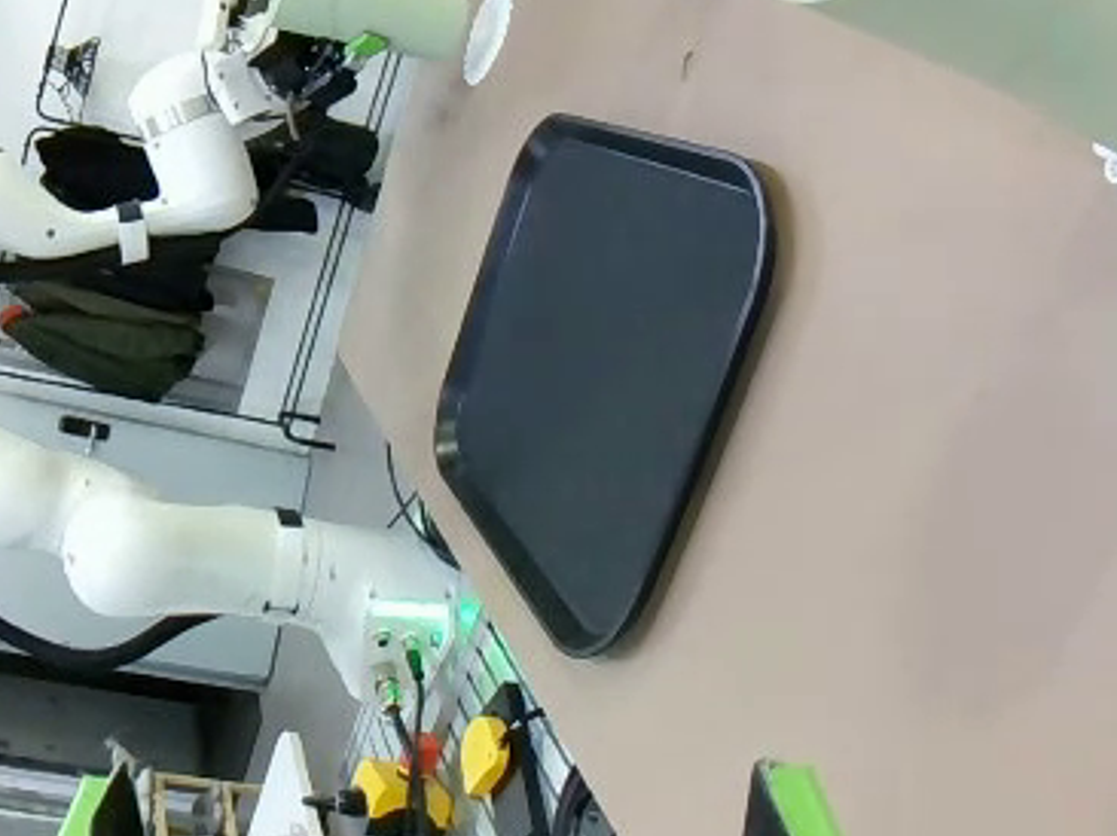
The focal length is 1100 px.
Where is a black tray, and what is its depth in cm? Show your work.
Pixel: (627, 270)
Edges: (522, 589), (672, 141)
Span in the image = sqrt((672 - 522)**2 + (589 - 141)**2) = 472 px
Physical span ~ 26.5 cm
Depth = focal length * physical span / span in the image = 1100 * 26.5 / 472 = 61.8 cm
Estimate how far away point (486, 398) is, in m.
0.764
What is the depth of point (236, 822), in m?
3.633
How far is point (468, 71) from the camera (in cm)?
93.5
